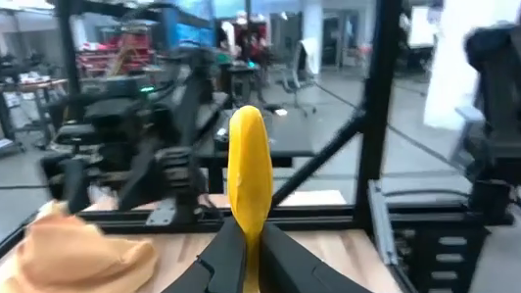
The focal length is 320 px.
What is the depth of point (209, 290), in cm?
6.1
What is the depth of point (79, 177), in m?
0.359
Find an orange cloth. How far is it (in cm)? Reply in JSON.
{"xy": [75, 265], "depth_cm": 53.9}
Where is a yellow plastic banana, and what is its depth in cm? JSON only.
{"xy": [250, 168], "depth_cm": 9.2}
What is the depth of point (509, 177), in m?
0.597
